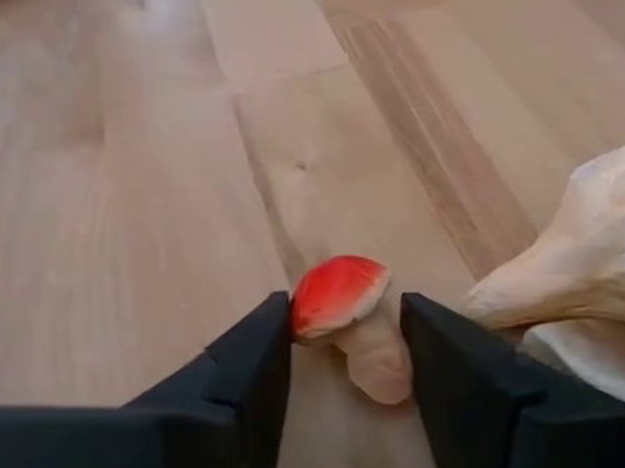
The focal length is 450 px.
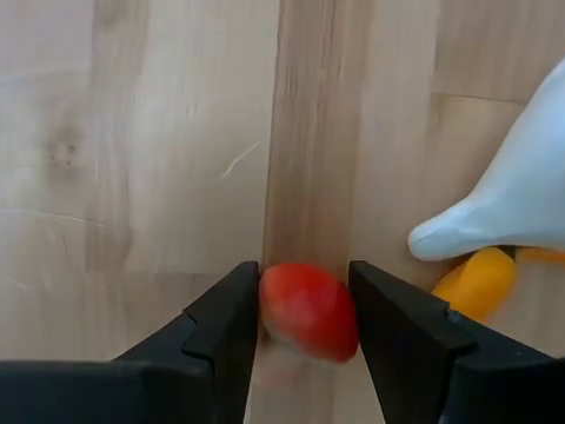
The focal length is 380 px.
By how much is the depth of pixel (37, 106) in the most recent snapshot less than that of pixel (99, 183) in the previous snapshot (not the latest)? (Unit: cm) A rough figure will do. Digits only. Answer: 6
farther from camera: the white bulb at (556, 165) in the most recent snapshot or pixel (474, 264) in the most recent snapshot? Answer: pixel (474, 264) in the most recent snapshot
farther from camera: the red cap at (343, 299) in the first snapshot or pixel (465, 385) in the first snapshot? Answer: red cap at (343, 299) in the first snapshot
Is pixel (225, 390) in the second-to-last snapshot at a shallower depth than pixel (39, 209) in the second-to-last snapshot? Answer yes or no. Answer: yes
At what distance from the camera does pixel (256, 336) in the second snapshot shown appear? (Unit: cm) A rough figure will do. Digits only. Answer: 10
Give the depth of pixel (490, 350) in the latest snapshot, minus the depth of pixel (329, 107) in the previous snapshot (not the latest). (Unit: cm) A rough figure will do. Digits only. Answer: -10
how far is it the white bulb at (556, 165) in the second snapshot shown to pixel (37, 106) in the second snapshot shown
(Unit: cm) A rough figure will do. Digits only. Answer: 12
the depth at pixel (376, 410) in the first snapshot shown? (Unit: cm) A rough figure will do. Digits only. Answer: 10
